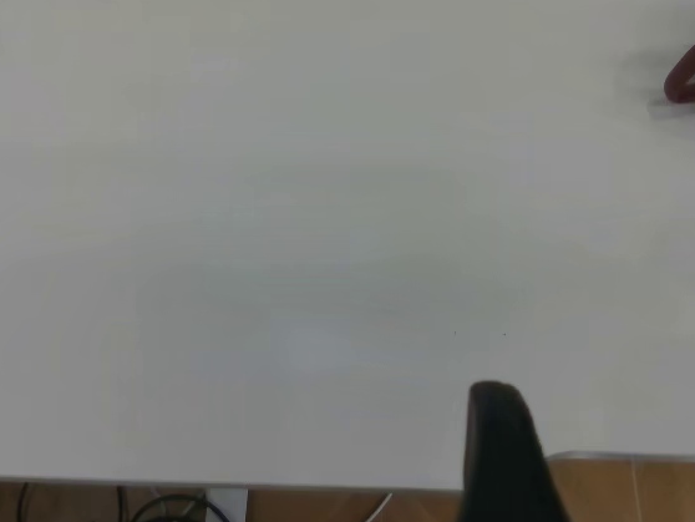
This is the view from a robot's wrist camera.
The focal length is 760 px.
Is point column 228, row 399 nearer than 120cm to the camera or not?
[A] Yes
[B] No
[A]

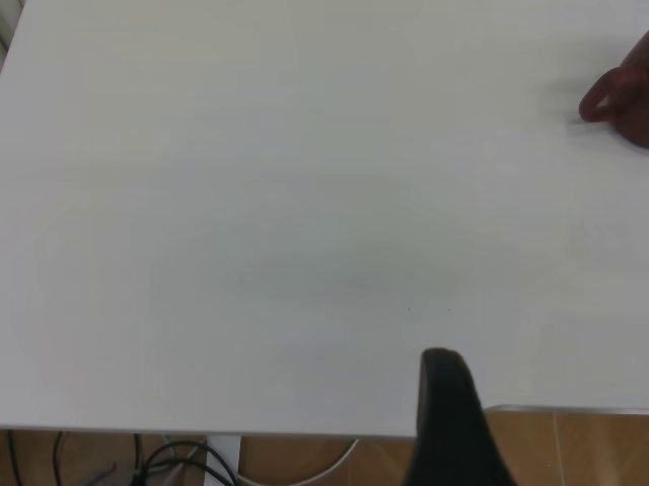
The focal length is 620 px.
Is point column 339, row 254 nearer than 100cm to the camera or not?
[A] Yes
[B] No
[A]

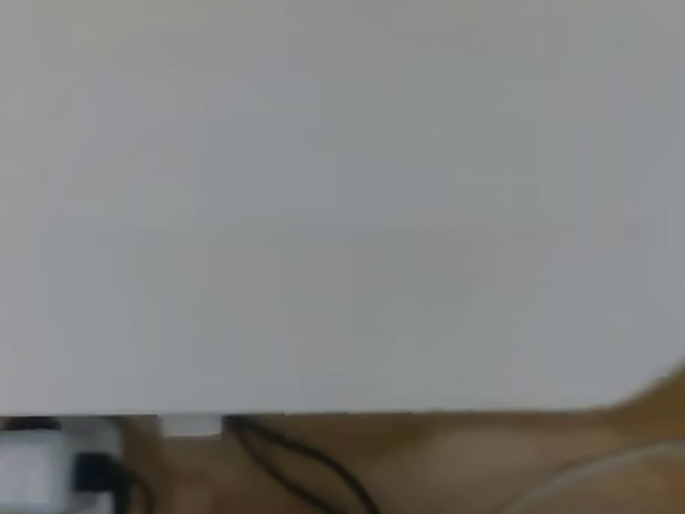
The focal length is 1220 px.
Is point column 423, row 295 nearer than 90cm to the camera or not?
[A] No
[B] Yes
[B]

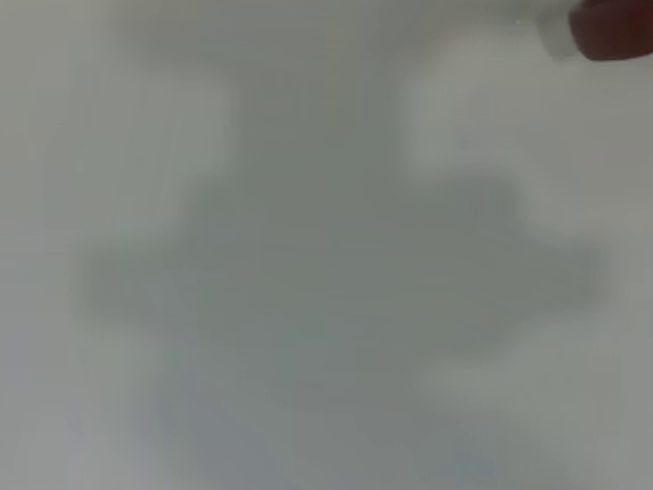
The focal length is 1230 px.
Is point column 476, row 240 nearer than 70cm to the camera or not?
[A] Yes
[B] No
[A]

